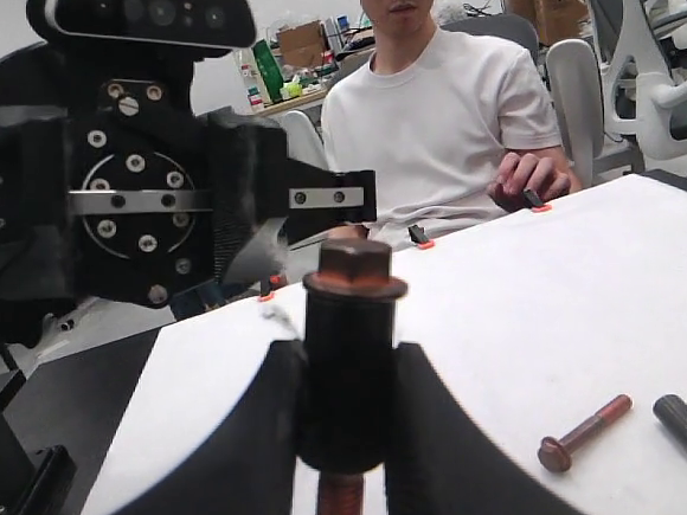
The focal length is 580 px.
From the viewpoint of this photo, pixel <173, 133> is 19.2 centimeters away.
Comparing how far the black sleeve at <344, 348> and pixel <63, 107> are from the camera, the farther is pixel <63, 107>.
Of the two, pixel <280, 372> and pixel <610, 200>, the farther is pixel <610, 200>.
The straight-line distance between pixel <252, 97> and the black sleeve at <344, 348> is 286.4 centimeters.
